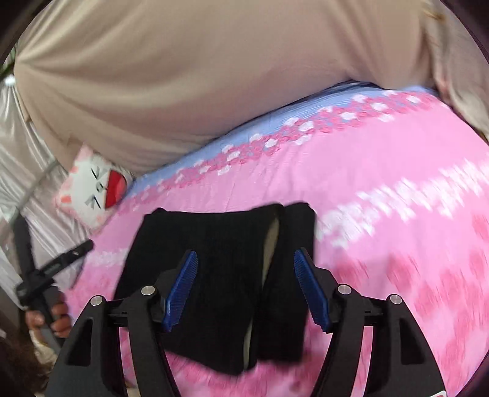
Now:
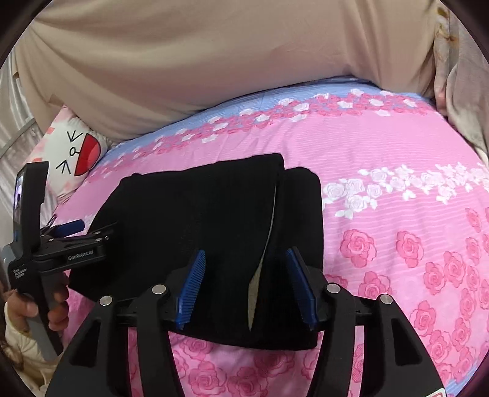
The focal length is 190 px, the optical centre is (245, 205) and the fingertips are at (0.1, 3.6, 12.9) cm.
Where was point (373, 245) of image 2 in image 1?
[367, 273]
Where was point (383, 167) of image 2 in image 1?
[382, 185]
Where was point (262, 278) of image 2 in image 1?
[257, 313]
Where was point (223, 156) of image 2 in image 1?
[236, 190]
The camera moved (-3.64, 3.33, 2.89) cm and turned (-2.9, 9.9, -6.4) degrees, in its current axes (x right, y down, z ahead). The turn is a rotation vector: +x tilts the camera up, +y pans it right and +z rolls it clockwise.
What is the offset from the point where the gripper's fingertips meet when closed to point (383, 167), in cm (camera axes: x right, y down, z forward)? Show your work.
Same point in image 1: (382, 185)
Lens distortion: too large to triangulate
Depth by eye ≈ 20.4 cm
Right of the camera ≈ 18.7 cm
Down from the camera ≈ -5.1 cm
Offset = (right, down, depth) - fingertips = (18.7, -5.1, 20.4) - (0.1, 3.6, 12.9) = (18.6, -8.7, 7.5) cm
If I closed now, would that point be between the fingertips? no
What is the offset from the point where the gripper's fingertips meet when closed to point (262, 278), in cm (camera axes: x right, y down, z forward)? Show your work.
Same point in image 1: (257, 313)
Lens distortion: large, but it has little effect on this depth
Without the rotation = (257, 313) rotated by (2.9, -9.9, 6.4) degrees = (213, 300)
Shift in x = 213 - 262 = -49 px
Pixels from centre = 213 - 245 = -32 px
Depth = (focal length * move right - pixels from centre * move ahead) / shift = (190 * (-3.64) - (-32) * 2.89) / (-49) = (-691.6 - (-92.48)) / (-49) = -599.12 / (-49) = 12.2 cm
Right of the camera ≈ 1.1 cm
Down from the camera ≈ 5.0 cm
Offset = (right, down, depth) - fingertips = (1.1, 5.0, 12.2) - (0.1, 3.6, 12.9) = (1.0, 1.4, -0.7) cm
If I closed now, would that point be between the fingertips? maybe
